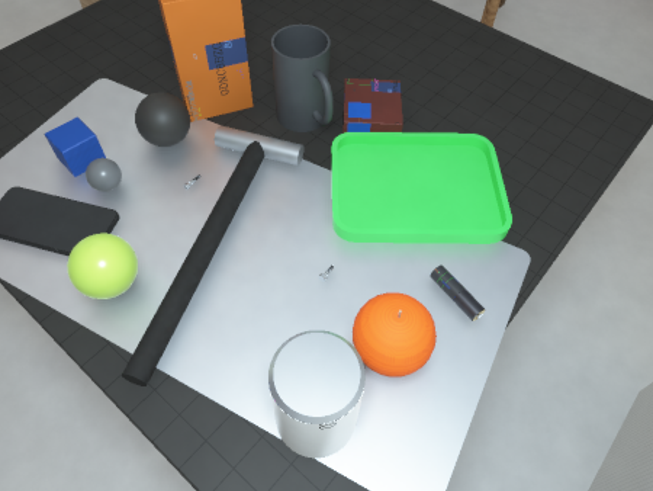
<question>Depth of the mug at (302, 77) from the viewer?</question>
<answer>I'd estimate 63.7 cm.</answer>
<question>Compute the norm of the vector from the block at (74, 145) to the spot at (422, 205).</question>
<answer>Best guess: 41.6 cm.</answer>
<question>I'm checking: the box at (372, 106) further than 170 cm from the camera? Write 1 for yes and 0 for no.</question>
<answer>0</answer>
